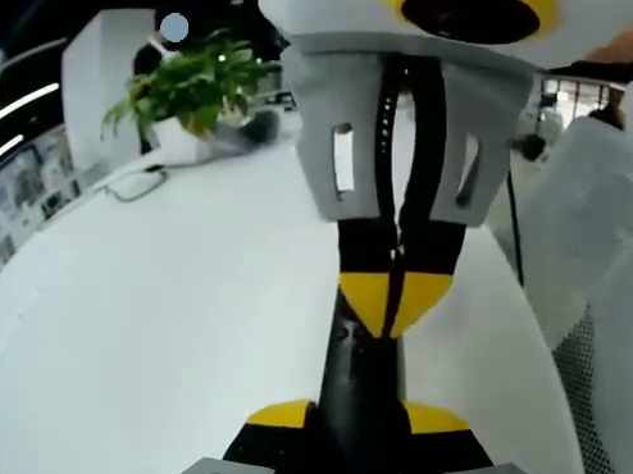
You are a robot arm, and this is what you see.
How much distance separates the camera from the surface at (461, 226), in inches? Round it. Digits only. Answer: 4
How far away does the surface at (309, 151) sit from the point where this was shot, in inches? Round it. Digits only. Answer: 4
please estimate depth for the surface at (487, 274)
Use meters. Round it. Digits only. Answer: 0.18
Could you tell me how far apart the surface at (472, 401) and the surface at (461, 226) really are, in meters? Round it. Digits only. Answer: 0.09
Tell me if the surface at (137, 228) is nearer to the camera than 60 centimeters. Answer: yes
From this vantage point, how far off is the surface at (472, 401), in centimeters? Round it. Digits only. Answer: 10
